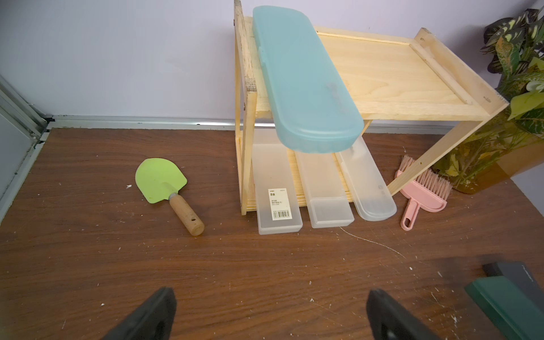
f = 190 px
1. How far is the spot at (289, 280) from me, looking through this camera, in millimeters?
308mm
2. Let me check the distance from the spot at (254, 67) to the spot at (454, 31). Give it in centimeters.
46.9cm
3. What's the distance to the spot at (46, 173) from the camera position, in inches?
13.1in
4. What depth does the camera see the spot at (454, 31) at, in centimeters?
38.5cm
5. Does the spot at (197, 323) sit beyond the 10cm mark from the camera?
yes
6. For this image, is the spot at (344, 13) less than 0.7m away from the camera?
yes
